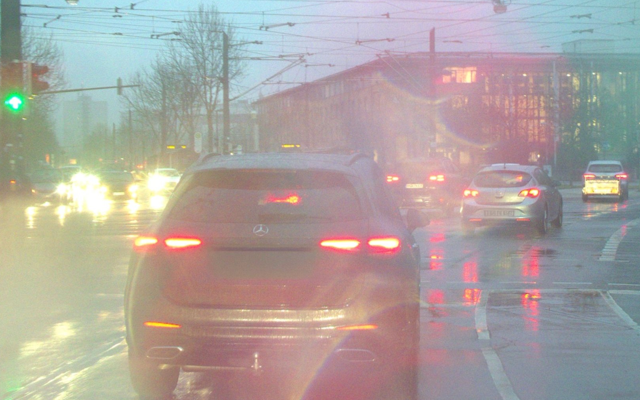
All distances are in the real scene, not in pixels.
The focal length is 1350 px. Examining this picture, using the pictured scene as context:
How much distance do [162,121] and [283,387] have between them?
165 cm

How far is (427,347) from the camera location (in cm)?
758

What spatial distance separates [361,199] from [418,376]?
105 centimetres

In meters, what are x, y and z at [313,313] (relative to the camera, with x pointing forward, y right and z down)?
(7.62, -0.04, 0.63)

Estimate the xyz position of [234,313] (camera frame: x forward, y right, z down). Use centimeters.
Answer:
(763, -48, 64)

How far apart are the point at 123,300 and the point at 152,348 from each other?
352 mm

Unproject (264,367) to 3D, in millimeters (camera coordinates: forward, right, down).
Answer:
(7640, -317, 941)

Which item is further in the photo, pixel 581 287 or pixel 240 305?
pixel 581 287

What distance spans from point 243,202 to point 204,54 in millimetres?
872

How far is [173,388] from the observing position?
25.1 feet

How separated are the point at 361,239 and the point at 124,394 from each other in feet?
5.24

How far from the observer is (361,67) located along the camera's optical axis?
7.70 metres

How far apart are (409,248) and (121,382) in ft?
5.91

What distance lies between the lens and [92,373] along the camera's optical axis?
7.63 metres

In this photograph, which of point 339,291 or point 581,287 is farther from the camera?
point 581,287

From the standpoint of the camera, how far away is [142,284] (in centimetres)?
769

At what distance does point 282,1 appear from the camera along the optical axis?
756cm

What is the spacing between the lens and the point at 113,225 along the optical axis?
25.2 ft

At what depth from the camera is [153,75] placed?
759 centimetres

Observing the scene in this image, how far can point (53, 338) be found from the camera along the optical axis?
7.61 metres
